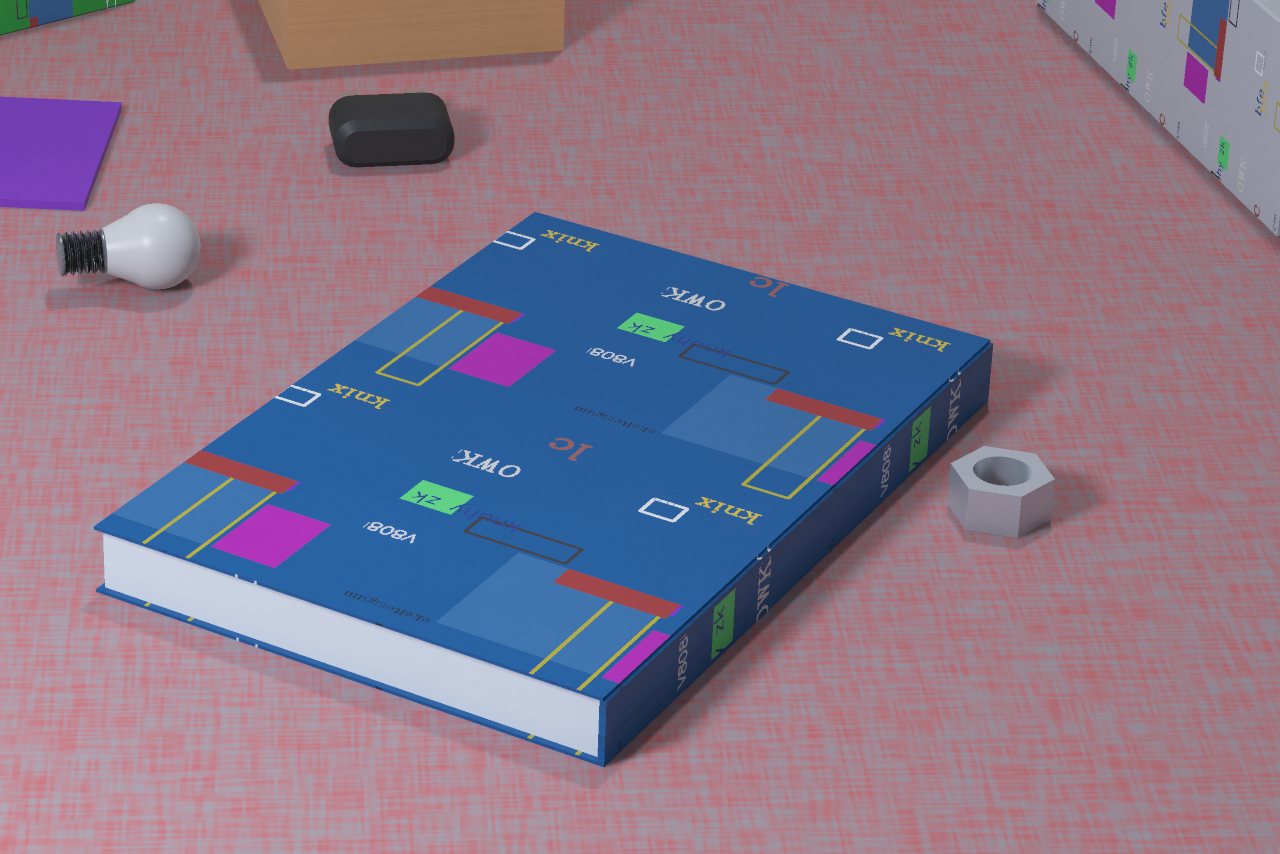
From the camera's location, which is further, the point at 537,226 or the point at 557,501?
the point at 537,226

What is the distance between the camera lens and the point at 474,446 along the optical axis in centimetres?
108.6

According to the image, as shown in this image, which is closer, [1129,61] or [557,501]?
[557,501]

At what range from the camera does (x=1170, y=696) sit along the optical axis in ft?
3.358

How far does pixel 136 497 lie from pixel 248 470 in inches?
1.30

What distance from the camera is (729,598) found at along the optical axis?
102.8 cm

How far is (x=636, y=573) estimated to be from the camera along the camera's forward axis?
1029 mm

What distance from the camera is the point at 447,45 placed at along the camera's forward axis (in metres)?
1.367

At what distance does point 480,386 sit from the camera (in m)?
1.116

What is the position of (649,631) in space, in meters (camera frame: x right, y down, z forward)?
(0.002, 0.052, 1.004)

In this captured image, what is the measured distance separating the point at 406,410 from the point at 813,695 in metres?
0.158

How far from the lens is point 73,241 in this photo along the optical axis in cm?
119.3

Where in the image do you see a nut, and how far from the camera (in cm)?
(1000, 491), 108.8 cm

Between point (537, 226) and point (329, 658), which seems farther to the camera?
point (537, 226)

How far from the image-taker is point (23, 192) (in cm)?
125.7

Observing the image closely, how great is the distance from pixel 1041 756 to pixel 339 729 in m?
0.179

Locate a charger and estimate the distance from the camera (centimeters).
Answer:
(391, 129), 128.1 centimeters

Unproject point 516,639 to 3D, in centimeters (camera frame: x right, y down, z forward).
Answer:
(-3.2, 5.4, 99.8)

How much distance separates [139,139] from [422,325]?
19.7cm
